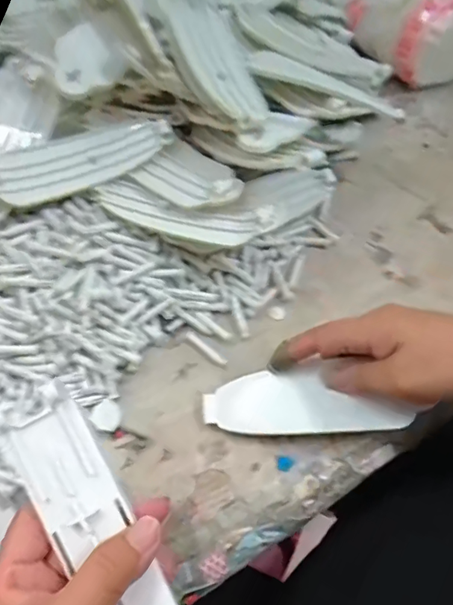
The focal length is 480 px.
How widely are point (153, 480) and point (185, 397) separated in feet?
0.214

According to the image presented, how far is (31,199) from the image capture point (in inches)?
15.25

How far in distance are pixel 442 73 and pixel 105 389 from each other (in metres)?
0.560

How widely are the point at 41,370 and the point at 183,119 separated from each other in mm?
241

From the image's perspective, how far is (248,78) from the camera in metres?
0.408

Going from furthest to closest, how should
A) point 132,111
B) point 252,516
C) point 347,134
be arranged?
point 347,134 → point 132,111 → point 252,516

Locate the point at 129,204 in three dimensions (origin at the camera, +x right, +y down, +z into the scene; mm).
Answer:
(-80, -80, 394)

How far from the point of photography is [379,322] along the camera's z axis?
290 millimetres

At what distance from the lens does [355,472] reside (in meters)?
0.328

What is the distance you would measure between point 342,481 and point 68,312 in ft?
0.772

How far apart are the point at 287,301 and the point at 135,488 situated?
0.191 meters

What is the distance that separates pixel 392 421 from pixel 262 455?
90 mm

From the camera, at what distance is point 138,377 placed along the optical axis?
36.5 cm

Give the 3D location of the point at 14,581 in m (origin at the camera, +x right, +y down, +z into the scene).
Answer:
(-0.095, 0.125, 0.202)

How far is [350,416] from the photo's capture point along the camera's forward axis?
31.8cm

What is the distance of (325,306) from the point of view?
1.319ft

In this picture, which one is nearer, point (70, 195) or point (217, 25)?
point (70, 195)

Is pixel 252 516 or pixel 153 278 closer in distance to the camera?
pixel 252 516

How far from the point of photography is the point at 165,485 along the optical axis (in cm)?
31.7

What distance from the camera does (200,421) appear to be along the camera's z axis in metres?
0.343

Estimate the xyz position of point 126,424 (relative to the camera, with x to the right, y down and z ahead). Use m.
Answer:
(-0.074, 0.091, 0.344)

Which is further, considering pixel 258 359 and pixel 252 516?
pixel 258 359

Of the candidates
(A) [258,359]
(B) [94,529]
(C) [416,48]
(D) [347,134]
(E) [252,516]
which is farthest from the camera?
(C) [416,48]
